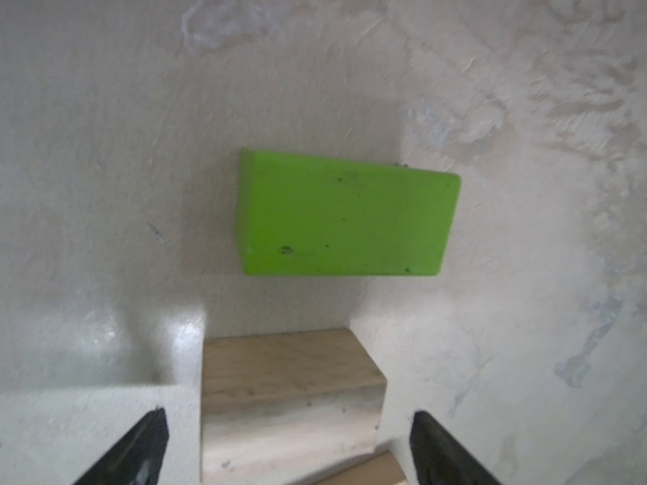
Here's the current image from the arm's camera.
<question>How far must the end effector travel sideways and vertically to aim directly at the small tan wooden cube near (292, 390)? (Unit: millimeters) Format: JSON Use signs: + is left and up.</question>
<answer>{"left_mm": -2, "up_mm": 4}</answer>
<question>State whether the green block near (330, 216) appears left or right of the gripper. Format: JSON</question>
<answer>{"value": "right"}</answer>
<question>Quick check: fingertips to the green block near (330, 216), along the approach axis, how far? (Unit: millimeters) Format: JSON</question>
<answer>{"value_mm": 8}</answer>
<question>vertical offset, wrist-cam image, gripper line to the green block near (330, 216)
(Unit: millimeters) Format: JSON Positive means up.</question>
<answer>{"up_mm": 57}</answer>
